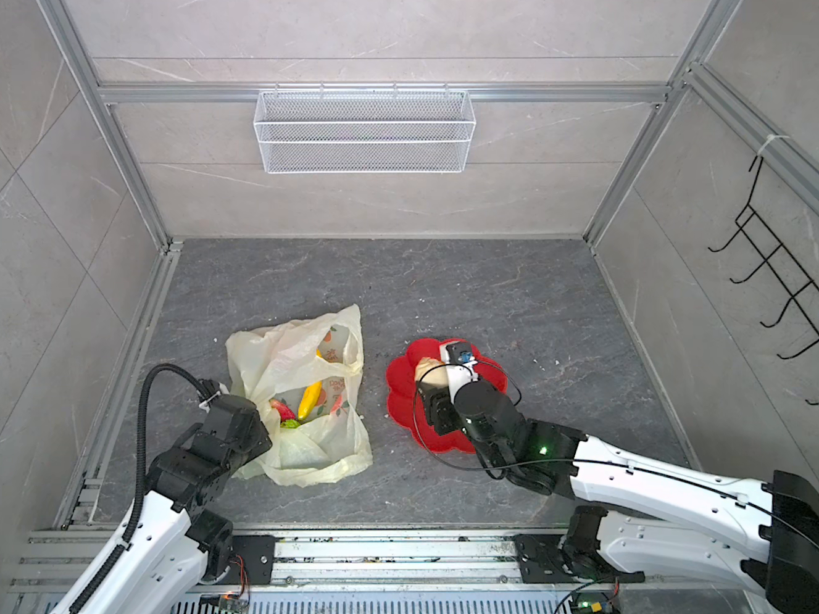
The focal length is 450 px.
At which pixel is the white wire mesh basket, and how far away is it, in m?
(293, 137), 0.952 m
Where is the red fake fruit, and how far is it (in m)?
(286, 413), 0.891 m
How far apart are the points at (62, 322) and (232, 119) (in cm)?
53.4
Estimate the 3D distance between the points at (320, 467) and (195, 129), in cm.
76.7
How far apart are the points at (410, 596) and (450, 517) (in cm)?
14.0
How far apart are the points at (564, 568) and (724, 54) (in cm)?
95.8
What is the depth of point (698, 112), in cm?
89.6
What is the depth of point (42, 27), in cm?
80.4
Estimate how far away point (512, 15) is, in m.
0.83
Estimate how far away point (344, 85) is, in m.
0.92
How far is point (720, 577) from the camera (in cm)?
50.7
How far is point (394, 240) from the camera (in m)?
1.23
